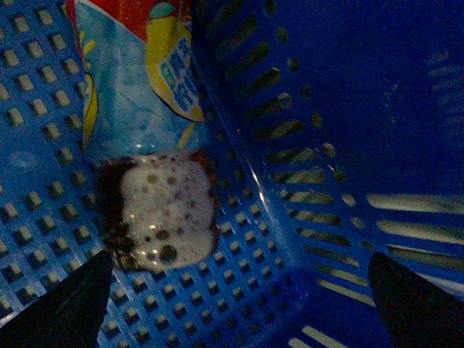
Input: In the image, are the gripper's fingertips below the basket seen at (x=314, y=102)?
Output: Yes.
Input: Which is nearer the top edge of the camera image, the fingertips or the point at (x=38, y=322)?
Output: The fingertips are nearer the top of the camera image than the point at (x=38, y=322).
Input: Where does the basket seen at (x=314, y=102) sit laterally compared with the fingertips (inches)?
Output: Estimate: 1.6 inches right.
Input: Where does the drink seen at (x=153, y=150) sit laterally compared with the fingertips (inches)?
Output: Estimate: 1.3 inches left.
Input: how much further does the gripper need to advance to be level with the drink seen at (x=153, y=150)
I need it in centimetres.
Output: Around 5.2 centimetres to go.
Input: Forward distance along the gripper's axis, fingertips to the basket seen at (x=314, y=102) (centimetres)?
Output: 7.7 centimetres.
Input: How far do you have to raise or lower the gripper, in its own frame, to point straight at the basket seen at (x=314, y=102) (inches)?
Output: It's 1.2 inches up.
